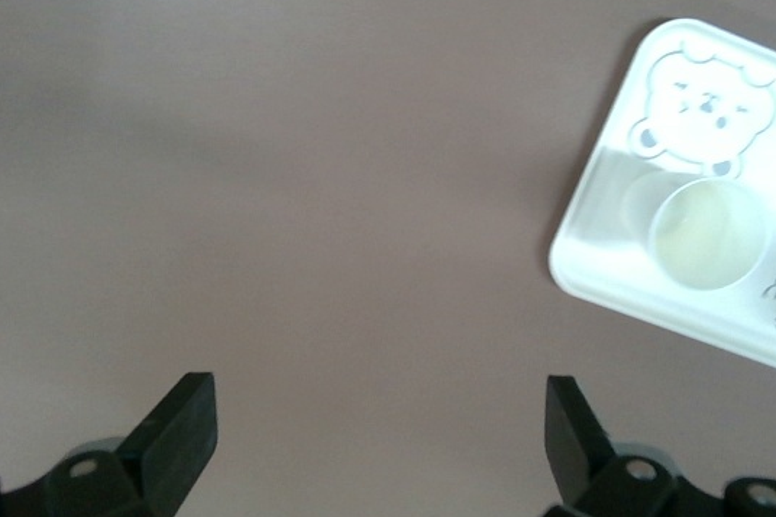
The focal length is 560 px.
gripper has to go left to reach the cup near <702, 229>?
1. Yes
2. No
2.
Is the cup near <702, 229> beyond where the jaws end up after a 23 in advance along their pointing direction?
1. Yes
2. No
2.
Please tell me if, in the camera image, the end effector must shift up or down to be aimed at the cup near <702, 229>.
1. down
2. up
2.
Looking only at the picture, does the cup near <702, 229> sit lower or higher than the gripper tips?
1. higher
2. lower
1.
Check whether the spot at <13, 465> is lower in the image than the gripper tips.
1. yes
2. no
1.
